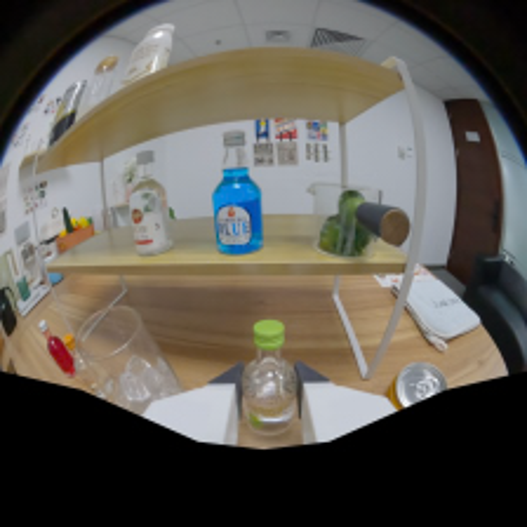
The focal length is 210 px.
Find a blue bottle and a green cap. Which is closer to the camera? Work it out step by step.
Blue bottle: pixel (236, 201), depth ≈ 14.4 cm
Green cap: pixel (274, 342), depth ≈ 10.1 cm
Depths: 10.1 < 14.4
Closer to the camera: green cap
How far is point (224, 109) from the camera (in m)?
0.20
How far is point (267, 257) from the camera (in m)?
0.15
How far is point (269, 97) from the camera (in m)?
0.17
